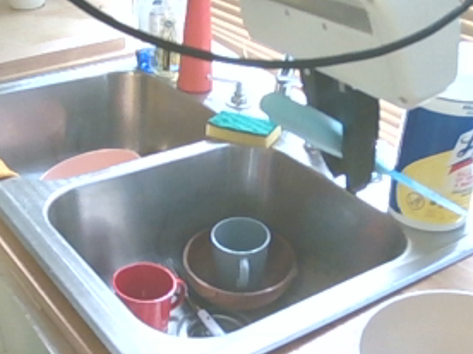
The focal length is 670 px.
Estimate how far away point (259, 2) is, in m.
0.476
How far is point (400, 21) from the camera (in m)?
0.338
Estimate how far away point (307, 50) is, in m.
0.440
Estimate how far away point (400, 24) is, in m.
0.339
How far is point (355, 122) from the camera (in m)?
0.446
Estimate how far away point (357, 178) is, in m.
0.482
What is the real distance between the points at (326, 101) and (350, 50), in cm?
8.0
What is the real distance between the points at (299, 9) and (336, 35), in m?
0.043
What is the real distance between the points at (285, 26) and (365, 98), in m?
0.075
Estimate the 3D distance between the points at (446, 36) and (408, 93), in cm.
3.3
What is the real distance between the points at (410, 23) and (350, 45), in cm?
5.3
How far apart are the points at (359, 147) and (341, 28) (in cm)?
9.7
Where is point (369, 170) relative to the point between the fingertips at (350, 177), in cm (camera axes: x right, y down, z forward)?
0.9, -0.2, -2.0
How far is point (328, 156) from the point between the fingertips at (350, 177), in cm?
2.3
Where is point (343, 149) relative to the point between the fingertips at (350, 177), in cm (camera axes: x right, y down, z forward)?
-1.3, -1.5, -3.3
